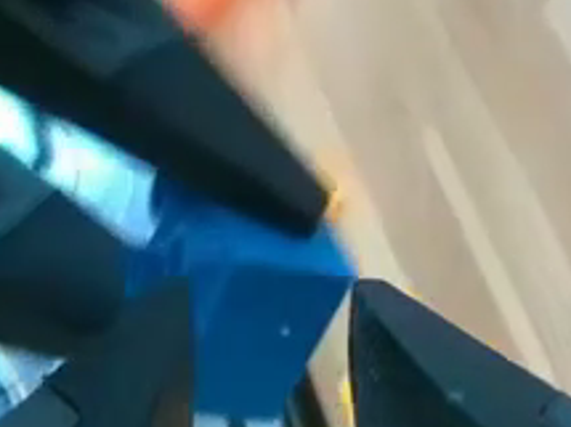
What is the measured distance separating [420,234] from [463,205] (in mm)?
33

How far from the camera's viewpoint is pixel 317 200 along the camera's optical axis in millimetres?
134

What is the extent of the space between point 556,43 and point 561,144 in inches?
1.85

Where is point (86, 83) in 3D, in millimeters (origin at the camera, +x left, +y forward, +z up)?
(30, 125, 19)

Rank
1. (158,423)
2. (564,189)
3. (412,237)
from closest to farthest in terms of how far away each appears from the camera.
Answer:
(158,423)
(564,189)
(412,237)

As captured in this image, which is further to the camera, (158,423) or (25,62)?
(25,62)

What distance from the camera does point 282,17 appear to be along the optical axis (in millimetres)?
585

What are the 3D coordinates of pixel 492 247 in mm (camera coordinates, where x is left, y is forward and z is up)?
(-100, 438, -16)

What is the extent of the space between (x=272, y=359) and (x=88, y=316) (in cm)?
4.0

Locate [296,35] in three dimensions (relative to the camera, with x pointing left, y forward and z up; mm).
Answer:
(-6, 573, 119)

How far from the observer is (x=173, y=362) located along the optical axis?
0.266 ft

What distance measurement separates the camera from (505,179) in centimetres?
43.3

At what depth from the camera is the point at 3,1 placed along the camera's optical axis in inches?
4.79

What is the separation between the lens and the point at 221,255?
4.92 inches

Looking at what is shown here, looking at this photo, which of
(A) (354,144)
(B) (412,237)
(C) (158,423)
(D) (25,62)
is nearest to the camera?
(C) (158,423)

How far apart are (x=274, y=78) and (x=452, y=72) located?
163 millimetres

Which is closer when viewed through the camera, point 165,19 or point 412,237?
point 165,19

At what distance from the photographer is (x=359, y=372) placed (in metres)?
0.099

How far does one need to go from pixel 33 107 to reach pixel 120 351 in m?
0.068

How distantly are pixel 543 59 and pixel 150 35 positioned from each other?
0.316m

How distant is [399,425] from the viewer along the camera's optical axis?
0.087 metres

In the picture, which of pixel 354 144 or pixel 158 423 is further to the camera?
pixel 354 144

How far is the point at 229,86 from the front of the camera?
139 millimetres
